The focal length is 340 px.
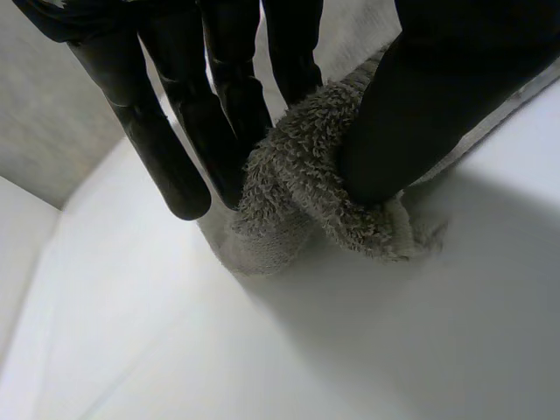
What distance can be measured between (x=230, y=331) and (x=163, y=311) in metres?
0.057

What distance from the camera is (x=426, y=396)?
9.3 cm

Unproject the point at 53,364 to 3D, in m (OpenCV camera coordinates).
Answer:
(-0.156, 0.104, 0.233)

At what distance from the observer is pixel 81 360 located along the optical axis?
0.209m

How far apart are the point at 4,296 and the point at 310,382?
0.405 m

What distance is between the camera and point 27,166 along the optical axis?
58.7 cm

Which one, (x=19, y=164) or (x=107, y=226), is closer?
(x=107, y=226)

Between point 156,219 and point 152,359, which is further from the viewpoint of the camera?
point 156,219

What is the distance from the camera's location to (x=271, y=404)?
11.7 cm

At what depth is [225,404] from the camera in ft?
0.419

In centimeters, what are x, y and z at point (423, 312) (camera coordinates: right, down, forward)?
(4.4, 3.1, 10.5)

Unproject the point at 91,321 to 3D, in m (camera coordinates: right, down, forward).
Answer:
(-0.131, 0.075, 0.235)

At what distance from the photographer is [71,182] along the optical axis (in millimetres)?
624

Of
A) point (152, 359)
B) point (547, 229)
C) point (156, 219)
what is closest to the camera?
point (547, 229)

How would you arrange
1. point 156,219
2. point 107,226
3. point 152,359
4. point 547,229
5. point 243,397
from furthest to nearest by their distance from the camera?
point 107,226 > point 156,219 > point 152,359 > point 243,397 > point 547,229

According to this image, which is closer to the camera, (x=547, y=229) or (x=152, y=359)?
(x=547, y=229)

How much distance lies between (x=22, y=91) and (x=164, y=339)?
1.882 feet

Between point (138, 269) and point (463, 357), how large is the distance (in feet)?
0.680

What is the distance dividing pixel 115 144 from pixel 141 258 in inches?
18.13

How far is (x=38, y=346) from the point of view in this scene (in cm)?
27.3

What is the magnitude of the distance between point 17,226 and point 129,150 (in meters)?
0.190

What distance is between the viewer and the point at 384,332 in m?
0.109

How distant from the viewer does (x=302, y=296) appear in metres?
0.136
